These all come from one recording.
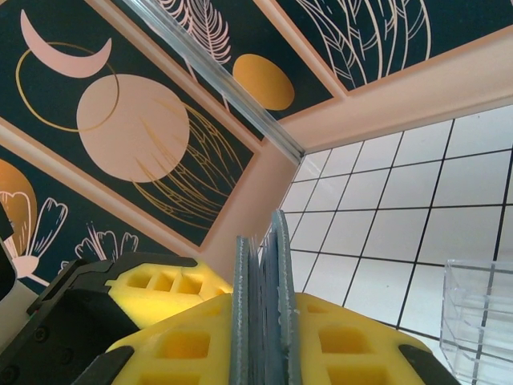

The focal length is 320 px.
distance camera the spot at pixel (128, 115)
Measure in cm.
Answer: Depth: 71.9 centimetres.
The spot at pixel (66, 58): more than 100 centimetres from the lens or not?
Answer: Nope
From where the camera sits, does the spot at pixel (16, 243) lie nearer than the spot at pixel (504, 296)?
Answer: Nope
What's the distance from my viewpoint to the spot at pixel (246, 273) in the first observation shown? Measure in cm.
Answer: I'd say 8.2 centimetres.
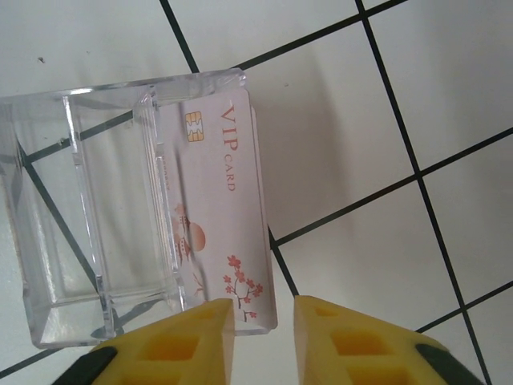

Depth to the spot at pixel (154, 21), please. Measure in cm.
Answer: Roughly 16.3 centimetres.
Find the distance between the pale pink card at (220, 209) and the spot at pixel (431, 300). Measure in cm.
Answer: roughly 16.9 centimetres
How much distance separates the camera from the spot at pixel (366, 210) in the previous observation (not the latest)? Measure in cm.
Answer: About 61.5 centimetres.
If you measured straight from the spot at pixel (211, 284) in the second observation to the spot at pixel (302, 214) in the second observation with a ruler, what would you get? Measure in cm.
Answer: Looks like 7.6 centimetres.
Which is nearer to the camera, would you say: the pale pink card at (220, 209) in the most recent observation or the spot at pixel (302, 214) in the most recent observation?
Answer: The nearer one is the pale pink card at (220, 209) in the most recent observation.
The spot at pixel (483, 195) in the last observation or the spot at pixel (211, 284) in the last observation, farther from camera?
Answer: It's the spot at pixel (483, 195) in the last observation.
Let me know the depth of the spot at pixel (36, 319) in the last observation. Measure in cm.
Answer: Maybe 17.6 centimetres.
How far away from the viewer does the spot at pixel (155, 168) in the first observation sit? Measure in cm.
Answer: About 74.8 centimetres from the camera.
